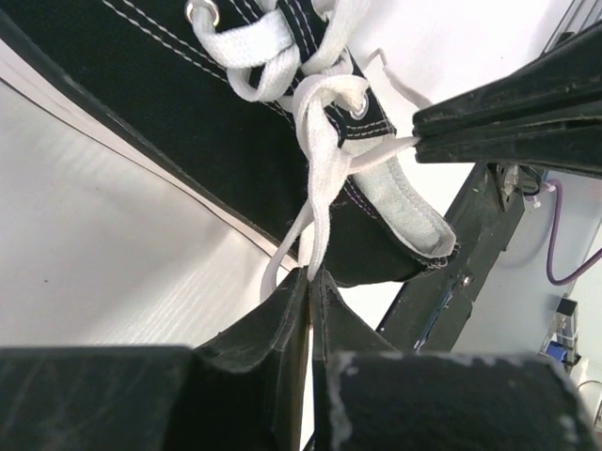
farther from camera (the point at (x=261, y=291) vs the point at (x=38, y=83)) = point at (x=261, y=291)
the point at (x=283, y=26) depth estimate (millimeters) = 112
camera range to the point at (x=315, y=312) (millimeters) = 101
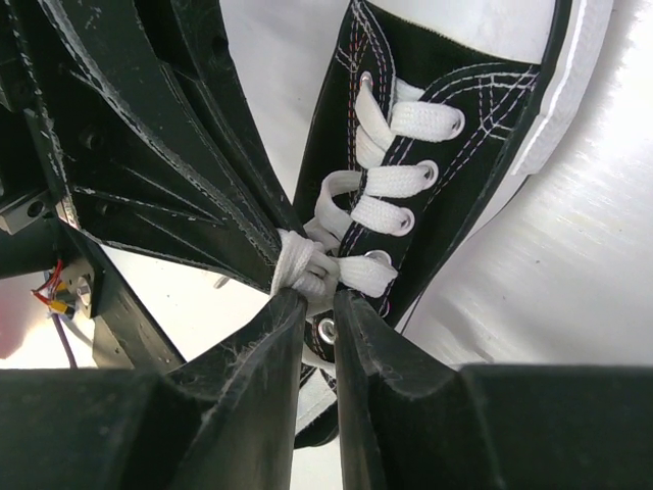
farther from camera (the point at (x=258, y=100) vs the point at (x=540, y=74)) = point at (x=258, y=100)
the point at (x=541, y=209) depth estimate (millimeters) = 155
camera range to the point at (x=35, y=226) (millimeters) = 441
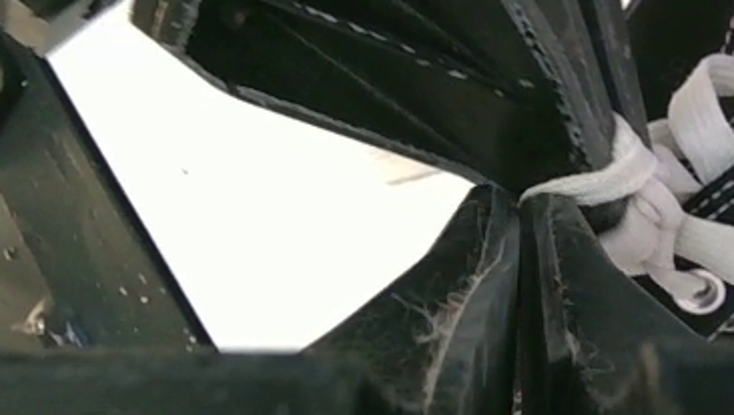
farther from camera (the point at (x=33, y=139) vs the point at (x=514, y=247)) = point at (x=33, y=139)
the point at (x=301, y=81) depth estimate (millimeters) = 143
camera range to the point at (x=644, y=325) (millimeters) = 87
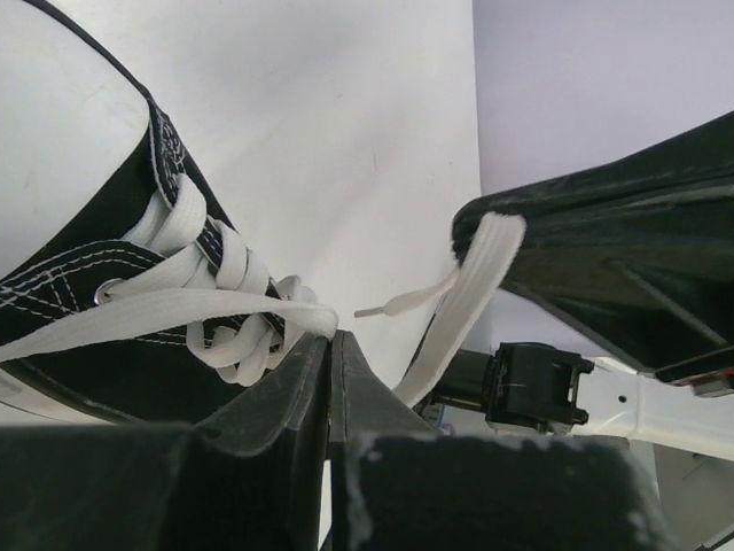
farther from camera (the point at (x=224, y=124) vs the point at (x=398, y=26)) = point at (x=398, y=26)
the point at (x=660, y=468) depth estimate (millimeters) = 949
camera range to the point at (x=406, y=31) (millimeters) = 396
